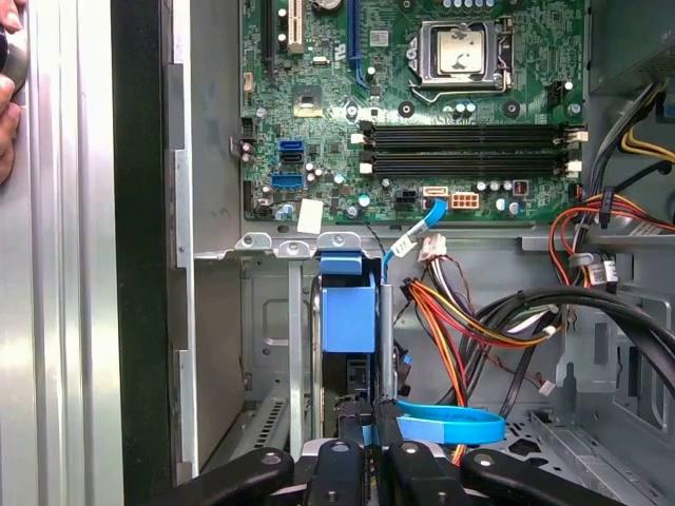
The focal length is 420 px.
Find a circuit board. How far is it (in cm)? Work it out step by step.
Pixel: (331, 76)
Edge pixels: (242, 111), (582, 111)
Size in the image = 582 - 242 = 340 px
True size: about 24.9 cm
Distance from the camera = focal length * true size / size in the image = 420 * 24.9 / 340 = 30.8 cm
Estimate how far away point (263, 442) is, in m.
0.253
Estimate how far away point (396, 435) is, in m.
0.135
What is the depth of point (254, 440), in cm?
25.3
